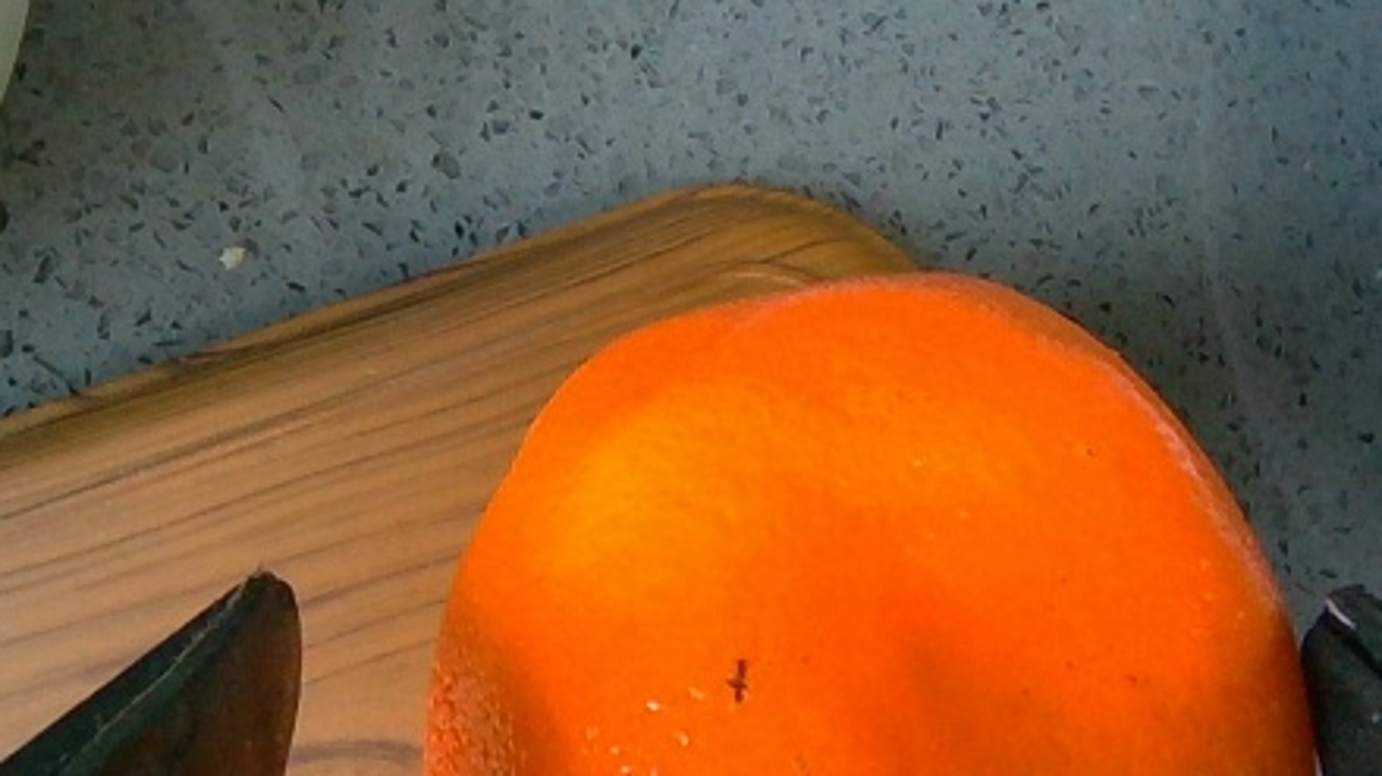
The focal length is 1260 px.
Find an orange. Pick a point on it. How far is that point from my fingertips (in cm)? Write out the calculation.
Where the fingertips would meet: pixel (792, 622), depth ≈ 10.2 cm
Orange: pixel (868, 739), depth ≈ 8.5 cm
Forward = object depth - fingertip depth = 8.5 - 10.2 = -1.7 cm
Right of the fingertips ≈ 0.4 cm
Down from the fingertips ≈ 0.4 cm
Straight-line distance = √(forward² + right² + down²) = √((-1.7)² + 0.4² + 0.4²) = 1.8 cm
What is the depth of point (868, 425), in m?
0.094
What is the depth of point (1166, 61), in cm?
18.8
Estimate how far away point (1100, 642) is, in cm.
8.9
